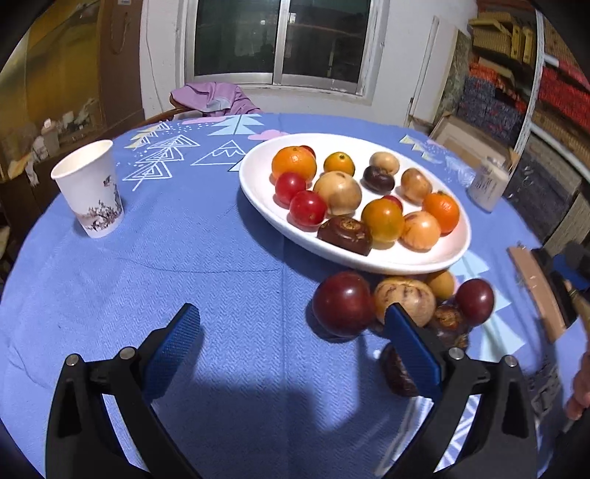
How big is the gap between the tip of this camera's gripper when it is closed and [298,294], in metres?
0.027

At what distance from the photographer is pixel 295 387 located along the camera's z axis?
111 millimetres

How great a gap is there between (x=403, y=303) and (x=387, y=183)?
0.169 metres

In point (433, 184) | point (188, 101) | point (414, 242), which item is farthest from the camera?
point (188, 101)

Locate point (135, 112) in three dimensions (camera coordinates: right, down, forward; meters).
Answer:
(-0.838, -0.699, 0.852)

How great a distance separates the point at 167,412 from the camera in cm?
8.7

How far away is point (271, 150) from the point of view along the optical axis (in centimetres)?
26.0

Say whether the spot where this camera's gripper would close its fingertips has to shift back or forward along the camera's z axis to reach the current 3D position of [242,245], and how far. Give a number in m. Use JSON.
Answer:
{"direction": "forward", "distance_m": 0.053}

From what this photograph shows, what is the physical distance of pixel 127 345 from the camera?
0.361 feet

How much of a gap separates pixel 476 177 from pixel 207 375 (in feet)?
1.528

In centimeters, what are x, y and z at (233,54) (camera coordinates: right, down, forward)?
(-33.9, -111.2, 96.0)

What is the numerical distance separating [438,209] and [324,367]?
181 mm

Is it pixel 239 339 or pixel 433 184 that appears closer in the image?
pixel 239 339

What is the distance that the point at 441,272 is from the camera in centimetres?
14.9

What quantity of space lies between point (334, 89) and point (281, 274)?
1.436m

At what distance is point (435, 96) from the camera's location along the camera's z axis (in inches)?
41.48

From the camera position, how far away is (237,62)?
3.298 ft

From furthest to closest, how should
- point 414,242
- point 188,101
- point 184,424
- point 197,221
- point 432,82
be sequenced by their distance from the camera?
point 432,82
point 188,101
point 197,221
point 414,242
point 184,424

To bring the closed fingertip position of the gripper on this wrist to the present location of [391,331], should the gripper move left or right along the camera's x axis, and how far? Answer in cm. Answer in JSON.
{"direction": "right", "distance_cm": 5.1}

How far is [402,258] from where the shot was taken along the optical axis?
17.9 centimetres

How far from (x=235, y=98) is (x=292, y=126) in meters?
0.623

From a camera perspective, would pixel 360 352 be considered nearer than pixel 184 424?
No

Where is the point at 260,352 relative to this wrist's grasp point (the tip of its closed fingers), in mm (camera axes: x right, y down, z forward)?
(-19, 31, -6)

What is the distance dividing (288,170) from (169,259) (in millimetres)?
137

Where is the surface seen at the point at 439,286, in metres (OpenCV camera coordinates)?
(0.115, 0.034, 0.147)

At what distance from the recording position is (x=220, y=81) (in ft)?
3.480
